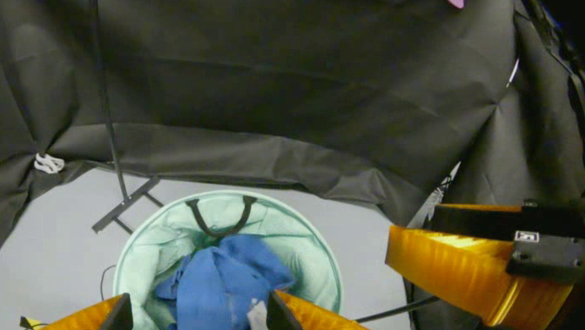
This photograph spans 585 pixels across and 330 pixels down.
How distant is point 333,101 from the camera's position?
777mm

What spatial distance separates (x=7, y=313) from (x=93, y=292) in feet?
1.21

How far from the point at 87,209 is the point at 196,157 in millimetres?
455

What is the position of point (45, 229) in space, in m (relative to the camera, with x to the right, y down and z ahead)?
(-0.831, 0.249, 0.609)

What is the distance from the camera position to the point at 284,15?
561 mm

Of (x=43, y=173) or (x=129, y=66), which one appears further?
(x=43, y=173)

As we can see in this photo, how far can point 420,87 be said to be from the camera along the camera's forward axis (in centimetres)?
75.1

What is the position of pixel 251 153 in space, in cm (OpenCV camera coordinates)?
(-13.5, -4.3, 88.1)

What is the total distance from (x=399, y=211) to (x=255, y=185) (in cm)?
62.5

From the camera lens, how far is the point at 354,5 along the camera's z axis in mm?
554

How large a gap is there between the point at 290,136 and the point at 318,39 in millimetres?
361

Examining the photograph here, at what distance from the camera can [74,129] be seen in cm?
71.6

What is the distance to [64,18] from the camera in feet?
1.38

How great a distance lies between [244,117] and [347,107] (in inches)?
12.32

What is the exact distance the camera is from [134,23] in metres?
0.49

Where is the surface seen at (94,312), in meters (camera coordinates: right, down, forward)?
(-0.095, 0.087, 0.090)

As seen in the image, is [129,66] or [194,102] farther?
[194,102]

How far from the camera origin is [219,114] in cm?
76.1

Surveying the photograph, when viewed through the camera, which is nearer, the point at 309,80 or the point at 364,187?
the point at 309,80

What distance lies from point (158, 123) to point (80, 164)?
16.22 inches

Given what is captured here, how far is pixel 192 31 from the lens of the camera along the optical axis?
1.813 feet
